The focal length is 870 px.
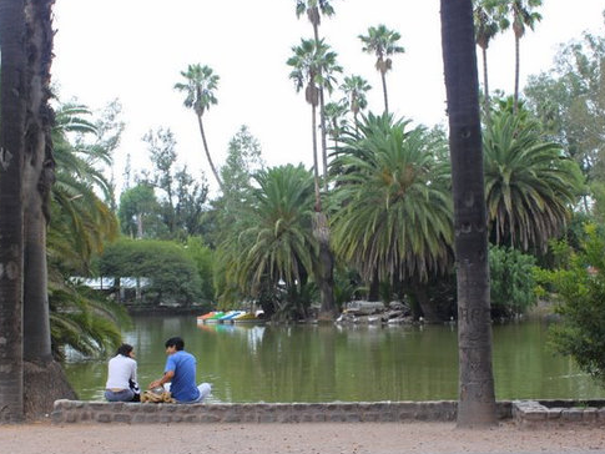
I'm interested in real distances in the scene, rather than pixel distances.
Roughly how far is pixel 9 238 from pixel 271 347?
23186 mm

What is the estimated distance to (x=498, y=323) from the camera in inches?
1901

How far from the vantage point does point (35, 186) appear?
12.9m

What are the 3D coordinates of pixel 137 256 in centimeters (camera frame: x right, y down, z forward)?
(-1342, 239, 7060)

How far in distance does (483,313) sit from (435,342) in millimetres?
24250

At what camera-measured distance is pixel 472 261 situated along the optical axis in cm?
1065

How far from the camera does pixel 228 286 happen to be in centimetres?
5827

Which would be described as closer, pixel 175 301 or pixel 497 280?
pixel 497 280

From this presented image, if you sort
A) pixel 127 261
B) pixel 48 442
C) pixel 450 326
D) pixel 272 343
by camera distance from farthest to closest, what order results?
1. pixel 127 261
2. pixel 450 326
3. pixel 272 343
4. pixel 48 442

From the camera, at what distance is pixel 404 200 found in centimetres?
4682

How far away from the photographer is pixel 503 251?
48.1 meters

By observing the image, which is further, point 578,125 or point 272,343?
point 578,125

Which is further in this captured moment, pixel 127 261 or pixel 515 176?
pixel 127 261

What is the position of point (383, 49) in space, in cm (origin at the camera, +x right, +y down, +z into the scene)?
(615, -1349, 6621)

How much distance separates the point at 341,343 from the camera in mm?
35607

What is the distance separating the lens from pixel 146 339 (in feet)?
131

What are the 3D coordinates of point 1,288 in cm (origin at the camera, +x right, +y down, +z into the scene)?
(-417, 86, 1196)

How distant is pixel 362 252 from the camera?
48.2m

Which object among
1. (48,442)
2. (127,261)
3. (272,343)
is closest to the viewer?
(48,442)

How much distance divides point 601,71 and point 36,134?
41734 mm

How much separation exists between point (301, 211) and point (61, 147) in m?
30.0

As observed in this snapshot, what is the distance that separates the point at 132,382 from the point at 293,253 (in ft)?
137

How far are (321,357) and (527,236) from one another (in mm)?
24117
